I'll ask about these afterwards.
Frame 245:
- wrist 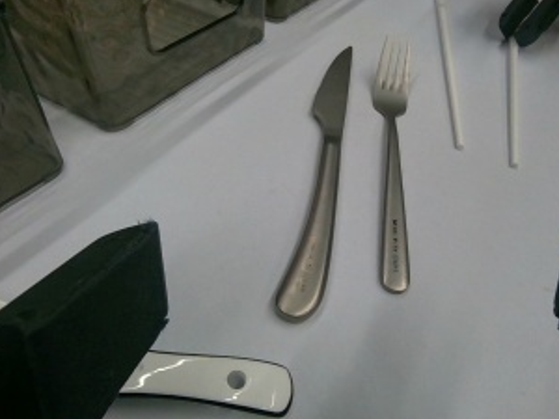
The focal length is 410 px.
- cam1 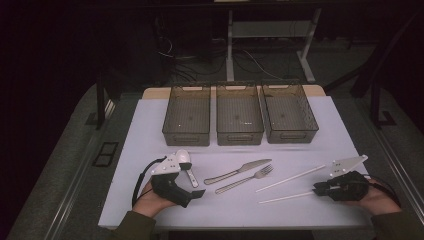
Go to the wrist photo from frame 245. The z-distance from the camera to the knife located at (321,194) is 20.3 cm.
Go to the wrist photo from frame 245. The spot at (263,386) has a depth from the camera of 14.2 cm.
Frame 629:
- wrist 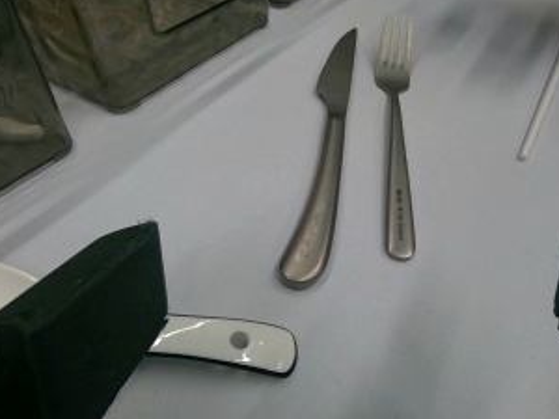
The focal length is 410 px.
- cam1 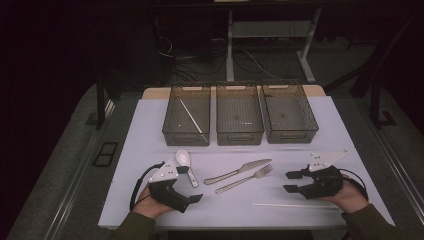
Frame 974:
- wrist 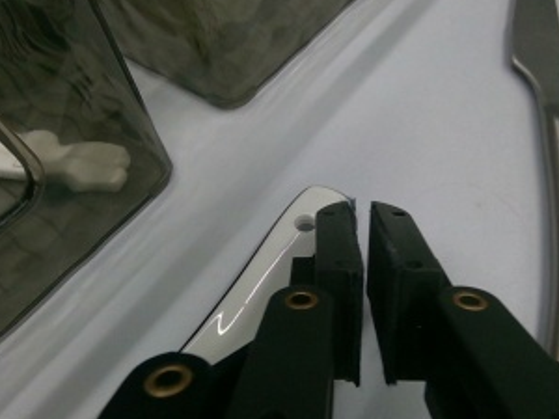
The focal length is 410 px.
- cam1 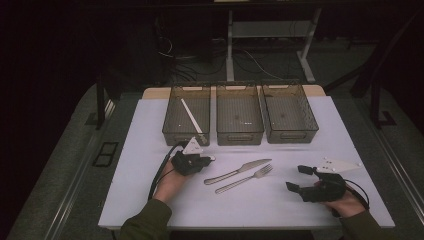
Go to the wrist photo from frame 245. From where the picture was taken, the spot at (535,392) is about 14.6 cm away.
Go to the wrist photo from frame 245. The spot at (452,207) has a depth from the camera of 20.8 cm.
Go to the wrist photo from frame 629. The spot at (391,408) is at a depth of 13.2 cm.
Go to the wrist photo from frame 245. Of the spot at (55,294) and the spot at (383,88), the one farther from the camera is the spot at (383,88).
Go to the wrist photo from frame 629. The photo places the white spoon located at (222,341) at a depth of 14.2 cm.
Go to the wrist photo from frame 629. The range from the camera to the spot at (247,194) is 19.6 cm.
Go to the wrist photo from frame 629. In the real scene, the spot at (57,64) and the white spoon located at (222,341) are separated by 18.5 cm, point to point.
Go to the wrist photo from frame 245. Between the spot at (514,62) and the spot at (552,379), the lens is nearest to the spot at (552,379).
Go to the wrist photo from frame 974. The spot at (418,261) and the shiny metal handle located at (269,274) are 3.9 cm apart.
